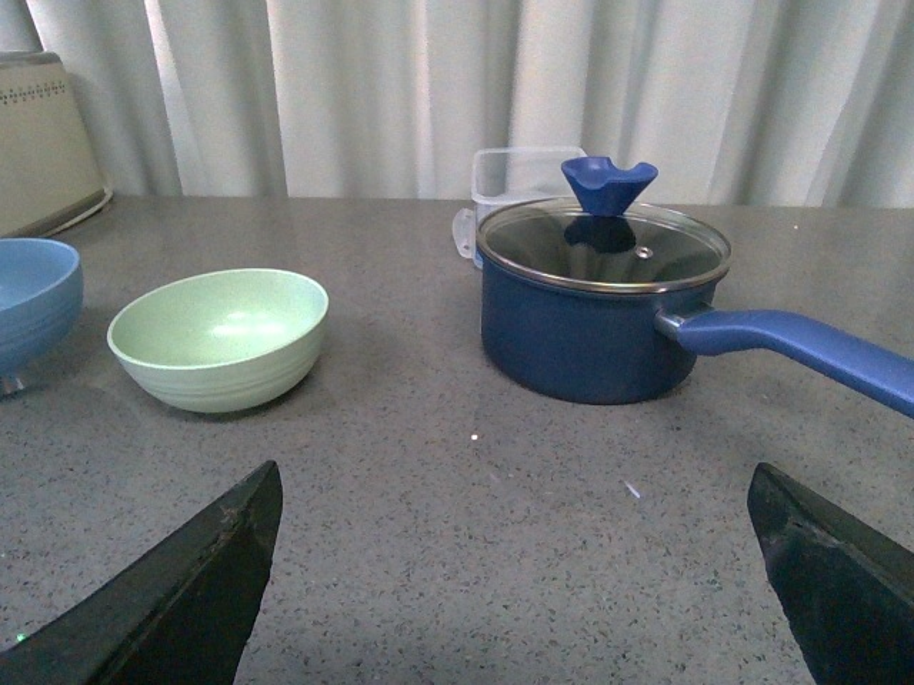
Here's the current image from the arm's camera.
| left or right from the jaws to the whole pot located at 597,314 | Right |
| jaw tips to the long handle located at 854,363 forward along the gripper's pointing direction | 13.6 centimeters |
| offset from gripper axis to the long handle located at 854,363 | 16.5 centimeters right; 5.9 centimeters down |
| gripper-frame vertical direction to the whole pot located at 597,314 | Down |
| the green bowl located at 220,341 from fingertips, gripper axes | 18.7 centimeters left; 13.8 centimeters down; 29.5 centimeters forward |
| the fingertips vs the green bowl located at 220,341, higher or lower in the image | Lower |
